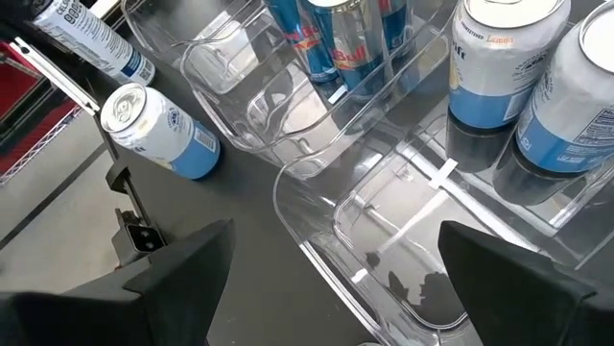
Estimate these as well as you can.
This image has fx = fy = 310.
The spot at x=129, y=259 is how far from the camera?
0.335 meters

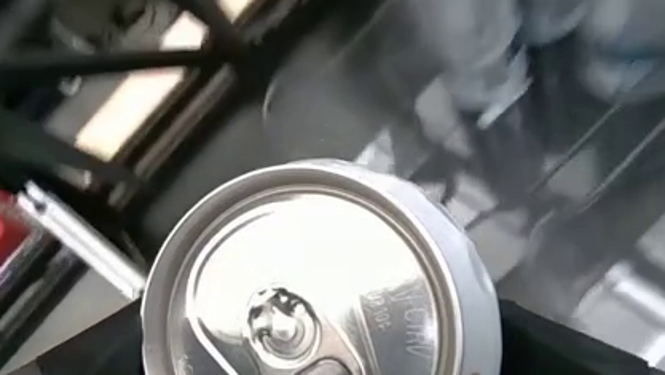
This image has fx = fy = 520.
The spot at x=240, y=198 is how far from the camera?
0.089 meters

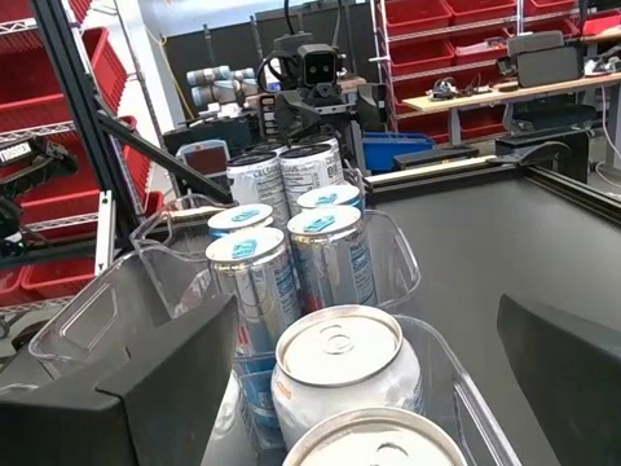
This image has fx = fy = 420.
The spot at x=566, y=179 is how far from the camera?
0.640 meters

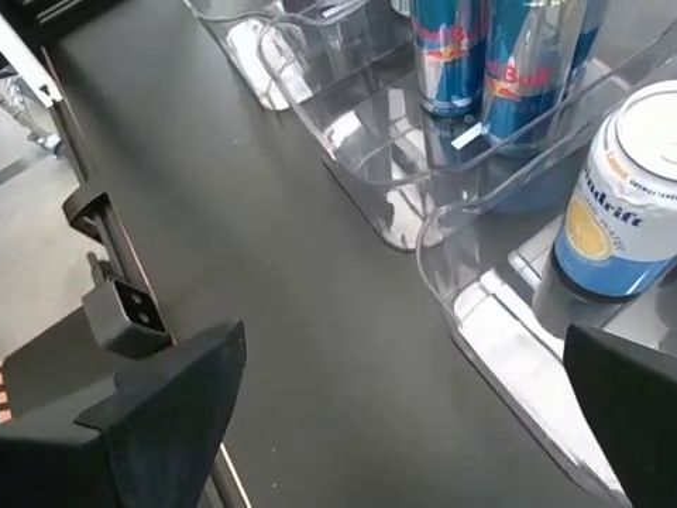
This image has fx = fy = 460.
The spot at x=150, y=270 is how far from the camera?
0.382 meters

